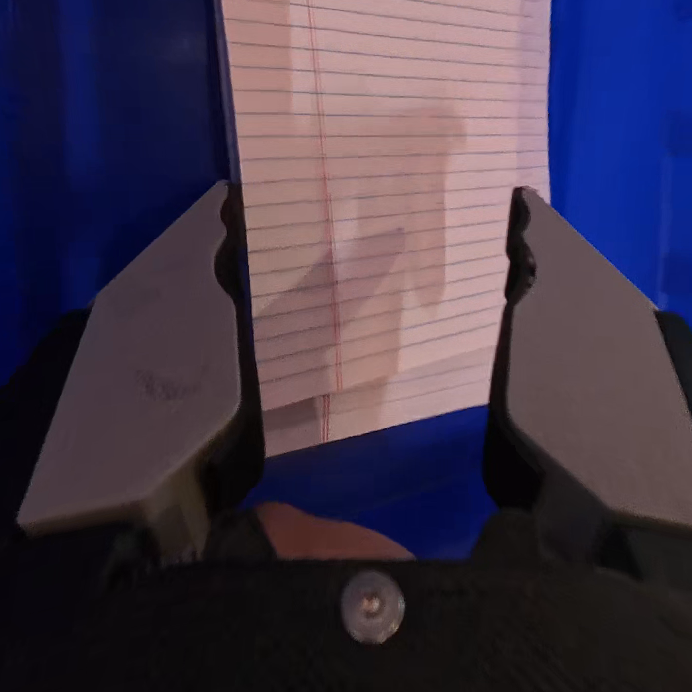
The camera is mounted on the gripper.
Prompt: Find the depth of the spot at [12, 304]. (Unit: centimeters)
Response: 13.1

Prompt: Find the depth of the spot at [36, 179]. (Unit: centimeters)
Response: 12.5

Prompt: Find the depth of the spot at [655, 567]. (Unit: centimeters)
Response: 6.1

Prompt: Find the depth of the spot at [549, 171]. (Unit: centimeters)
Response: 19.2

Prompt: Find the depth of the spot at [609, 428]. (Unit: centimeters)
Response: 7.2

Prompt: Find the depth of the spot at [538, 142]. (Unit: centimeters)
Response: 18.7

